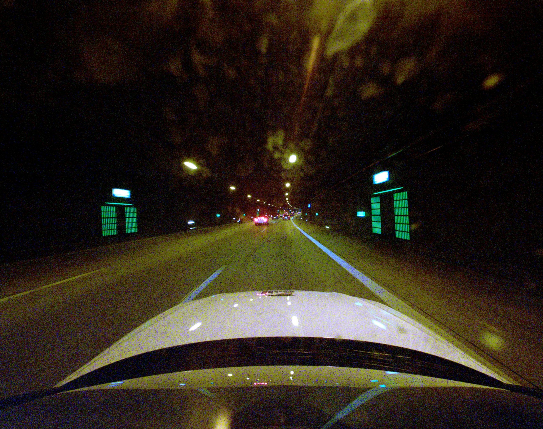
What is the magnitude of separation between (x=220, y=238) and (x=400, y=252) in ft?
32.2

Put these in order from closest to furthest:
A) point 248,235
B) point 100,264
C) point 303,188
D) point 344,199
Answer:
point 100,264 → point 248,235 → point 344,199 → point 303,188

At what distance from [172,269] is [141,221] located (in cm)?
1206

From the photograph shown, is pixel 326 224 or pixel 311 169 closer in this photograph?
pixel 311 169

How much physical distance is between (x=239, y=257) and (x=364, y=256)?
440cm

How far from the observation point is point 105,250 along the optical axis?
29.8ft

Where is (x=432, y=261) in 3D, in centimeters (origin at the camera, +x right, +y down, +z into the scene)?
(482, 147, 622)

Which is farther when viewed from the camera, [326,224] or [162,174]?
[326,224]

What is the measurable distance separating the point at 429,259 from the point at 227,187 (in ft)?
70.7

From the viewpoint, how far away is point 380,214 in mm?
11608

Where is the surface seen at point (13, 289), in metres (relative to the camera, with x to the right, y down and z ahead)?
(-5.46, 1.57, 4.23)

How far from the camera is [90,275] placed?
5.19 metres

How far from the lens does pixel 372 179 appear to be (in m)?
12.3

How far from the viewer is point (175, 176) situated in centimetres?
1702

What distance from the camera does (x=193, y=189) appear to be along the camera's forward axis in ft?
77.3

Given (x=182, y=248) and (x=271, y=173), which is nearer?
(x=182, y=248)

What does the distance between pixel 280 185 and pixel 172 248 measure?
17659mm

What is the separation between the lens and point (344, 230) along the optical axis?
16.1 metres

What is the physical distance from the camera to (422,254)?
685cm

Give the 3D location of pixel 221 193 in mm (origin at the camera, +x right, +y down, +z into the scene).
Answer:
(-8222, -2963, 30792)

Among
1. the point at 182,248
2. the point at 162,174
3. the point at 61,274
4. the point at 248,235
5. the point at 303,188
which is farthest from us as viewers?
the point at 303,188

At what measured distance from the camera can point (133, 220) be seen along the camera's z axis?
47.6 ft

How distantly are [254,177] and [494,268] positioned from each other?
16.6 m
